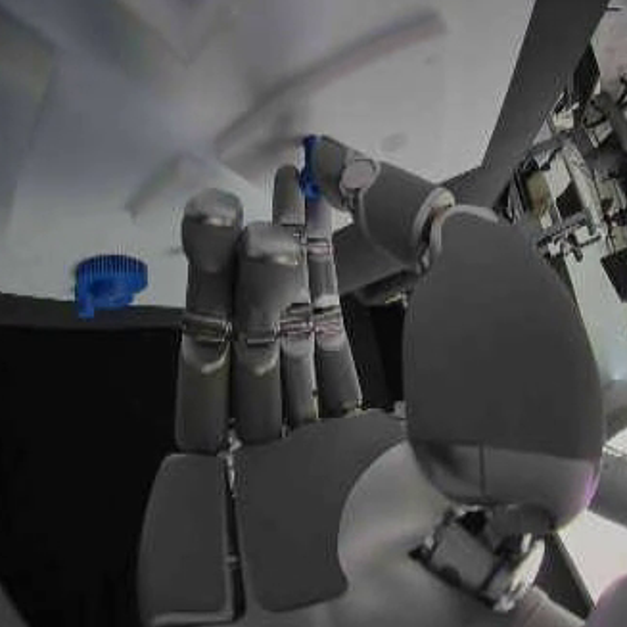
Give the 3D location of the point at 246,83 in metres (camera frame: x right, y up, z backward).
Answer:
(-0.029, 0.070, -0.083)

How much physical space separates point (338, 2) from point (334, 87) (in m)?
0.03

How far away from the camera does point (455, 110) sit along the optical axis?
11.6 cm

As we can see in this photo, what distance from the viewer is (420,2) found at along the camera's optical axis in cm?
5.8

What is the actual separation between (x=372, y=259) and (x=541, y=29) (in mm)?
356

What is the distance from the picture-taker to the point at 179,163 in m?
0.11

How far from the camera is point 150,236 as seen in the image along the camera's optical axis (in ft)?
0.52

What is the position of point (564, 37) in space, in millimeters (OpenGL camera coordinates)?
(136, 121, -60)

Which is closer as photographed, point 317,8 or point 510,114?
point 317,8

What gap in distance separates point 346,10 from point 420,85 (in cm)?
5.3

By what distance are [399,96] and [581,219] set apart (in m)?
1.27

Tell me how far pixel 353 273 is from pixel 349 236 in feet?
0.60

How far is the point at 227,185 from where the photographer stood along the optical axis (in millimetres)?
136

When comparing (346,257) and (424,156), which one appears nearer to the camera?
(424,156)

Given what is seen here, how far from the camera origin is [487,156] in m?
0.18

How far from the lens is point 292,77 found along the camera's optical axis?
0.08 metres

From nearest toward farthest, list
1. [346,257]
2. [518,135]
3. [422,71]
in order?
1. [422,71]
2. [518,135]
3. [346,257]

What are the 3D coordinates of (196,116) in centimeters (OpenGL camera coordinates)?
(-5.2, 6.3, -9.0)

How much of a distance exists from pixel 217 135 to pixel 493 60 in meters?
0.14

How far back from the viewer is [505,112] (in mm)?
124

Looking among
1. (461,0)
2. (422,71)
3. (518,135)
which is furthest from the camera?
(518,135)

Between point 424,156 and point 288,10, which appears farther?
point 424,156

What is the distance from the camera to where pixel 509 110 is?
0.12 meters
